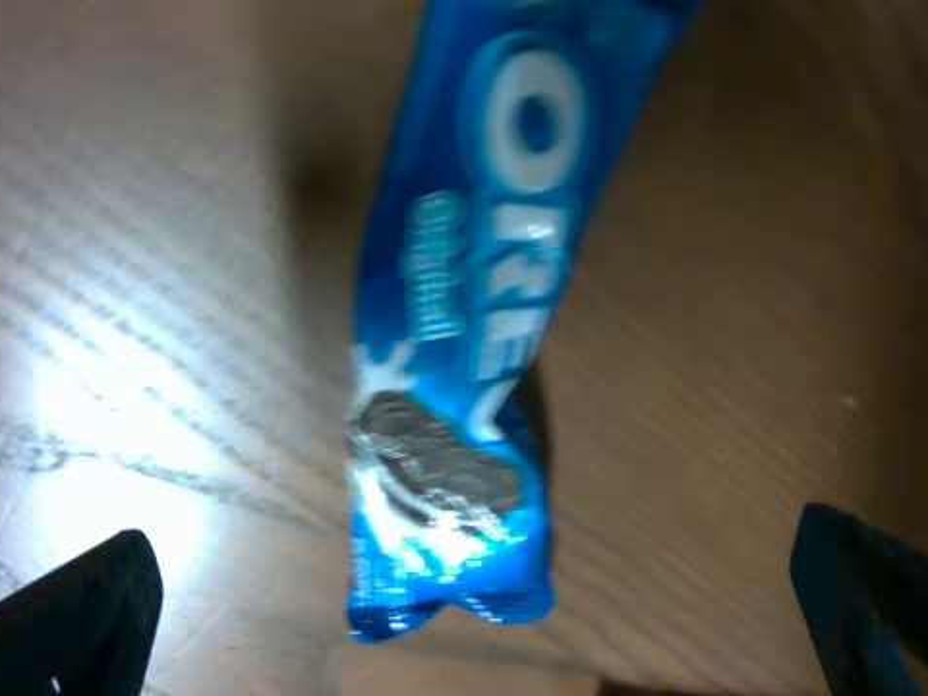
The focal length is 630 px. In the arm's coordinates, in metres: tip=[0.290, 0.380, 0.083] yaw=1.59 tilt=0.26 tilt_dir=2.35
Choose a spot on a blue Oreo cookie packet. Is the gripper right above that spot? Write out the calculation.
Blue Oreo cookie packet: pixel (451, 368)
Going straight down, the gripper lands at: (411, 419)
Error right in the image ≈ 0.009 m
Error up in the image ≈ 0.014 m
Image right, in the arm's axes = (cos(yaw), sin(yaw)) = (cos(1.59), sin(1.59)) = (-0.019, 1.000)
Image up, in the arm's axes = (-sin(yaw), cos(yaw)) = (-1.000, -0.019)
Move = error right × image right + error up × image up = 0.009 × (-0.019, 1.000) + 0.014 × (-1.000, -0.019) = (-0.014, 0.009) m
Target = tip + move = (0.290, 0.380) + (-0.014, 0.009) = (0.276, 0.389) m
Distance to move = √((-0.014)² + 0.009²) = 0.017 m
Lined up (within 0.02 m)? 0.017 < 0.02, so yes
